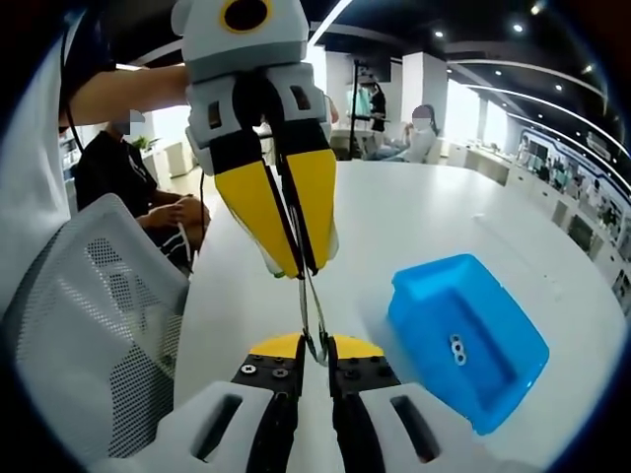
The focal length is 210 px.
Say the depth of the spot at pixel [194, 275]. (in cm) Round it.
Approximately 24 cm.
